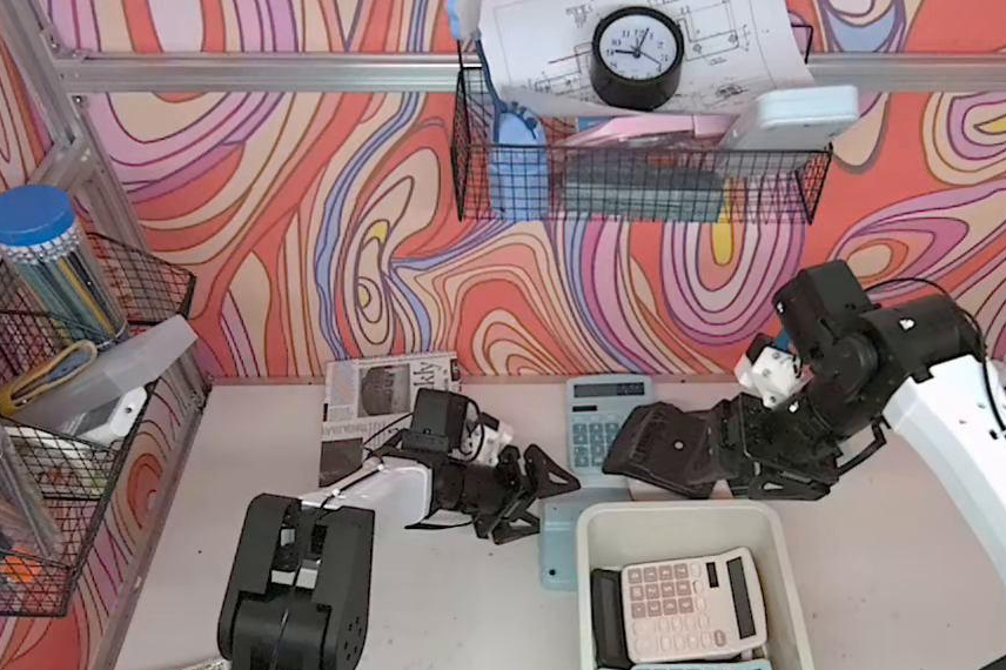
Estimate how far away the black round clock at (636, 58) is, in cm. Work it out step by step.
Actual size ≈ 8.6 cm
Edges: (590, 58), (683, 58)
Size in pixels = 683 − 590 = 93 px
Focal length ≈ 860 px
Depth = focal length × actual size / size in pixels = 860 × 8.6 / 93 = 79.5 cm
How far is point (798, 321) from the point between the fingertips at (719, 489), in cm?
19.5
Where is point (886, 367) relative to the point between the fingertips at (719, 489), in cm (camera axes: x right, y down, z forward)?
7.0, -9.0, -23.6
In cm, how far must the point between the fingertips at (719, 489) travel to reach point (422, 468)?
28.1
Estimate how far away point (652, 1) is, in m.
0.844
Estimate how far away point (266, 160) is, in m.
1.003
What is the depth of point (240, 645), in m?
0.612
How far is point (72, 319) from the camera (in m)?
0.766
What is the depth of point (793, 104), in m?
0.719
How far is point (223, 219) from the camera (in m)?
1.062
